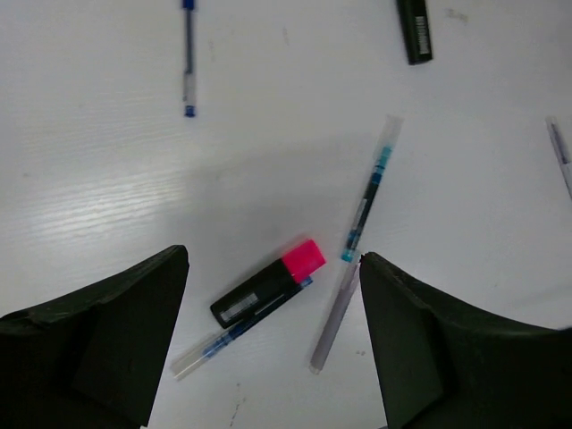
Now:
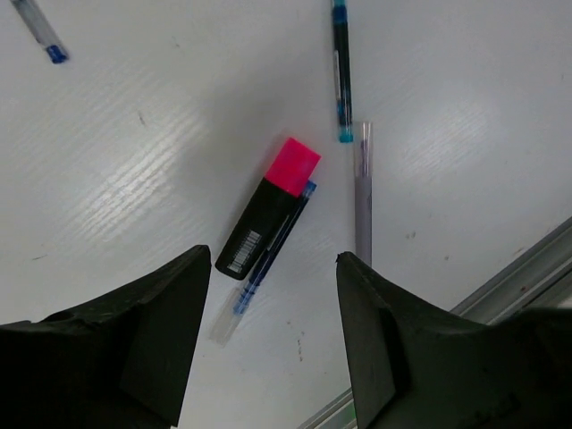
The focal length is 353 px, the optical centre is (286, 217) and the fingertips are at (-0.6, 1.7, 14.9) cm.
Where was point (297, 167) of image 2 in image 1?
[307, 261]
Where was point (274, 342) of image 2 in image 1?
[219, 397]
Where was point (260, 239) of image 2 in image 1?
[256, 302]
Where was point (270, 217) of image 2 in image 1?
[272, 288]
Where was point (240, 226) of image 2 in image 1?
[246, 285]
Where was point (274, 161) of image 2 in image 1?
[293, 250]
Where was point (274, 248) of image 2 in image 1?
[261, 314]
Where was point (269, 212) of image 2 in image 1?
[273, 284]
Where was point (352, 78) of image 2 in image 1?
[367, 220]
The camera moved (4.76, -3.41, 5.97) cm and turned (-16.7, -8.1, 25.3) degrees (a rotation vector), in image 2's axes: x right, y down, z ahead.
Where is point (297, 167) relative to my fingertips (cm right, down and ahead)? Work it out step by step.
Match in image 1: (307, 261)
Lens distortion: small
Without the rotation = (307, 261) rotated by (16.7, 8.1, -25.3) degrees = (352, 135)
Shift in x = 352 - 297 = 55 px
Pixels from centre = 352 - 286 = 66 px
Depth = (focal length × move right - pixels from centre × move ahead) / shift = (353 × 4.76 - 66 × 5.97) / 55 = (1680.28 - 394.02) / 55 = 1286.26 / 55 = 23.4 cm
Right of the camera = (x - centre x) × depth / focal length = (297 - 286) × 23.4 / 353 = 0.7 cm
Down from the camera = (y - centre y) × depth / focal length = (167 - 217) × 23.4 / 353 = -3.3 cm
From the fingertips = (right, down, depth) - fingertips = (0.7, -3.3, 23.4) - (-0.6, 1.7, 14.9) = (1.3, -5.0, 8.5) cm
Would closing now pinch that exact spot? no
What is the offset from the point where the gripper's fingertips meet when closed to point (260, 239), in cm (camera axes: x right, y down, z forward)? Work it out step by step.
Match in image 1: (256, 302)
Lens distortion: small
Without the rotation = (256, 302) rotated by (16.7, 8.1, -25.3) degrees = (321, 194)
Shift in x = 321 - 260 = 61 px
Pixels from centre = 321 - 286 = 35 px
Depth = (focal length × move right - pixels from centre × move ahead) / shift = (353 × 4.76 - 35 × 5.97) / 61 = (1680.28 - 208.95) / 61 = 1471.33 / 61 = 24.1 cm
Right of the camera = (x - centre x) × depth / focal length = (260 - 286) × 24.1 / 353 = -1.8 cm
Down from the camera = (y - centre y) × depth / focal length = (239 - 217) × 24.1 / 353 = 1.5 cm
From the fingertips = (right, down, depth) - fingertips = (-1.8, 1.5, 24.1) - (-0.6, 1.7, 14.9) = (-1.2, -0.2, 9.2) cm
Would closing now pinch that exact spot? no
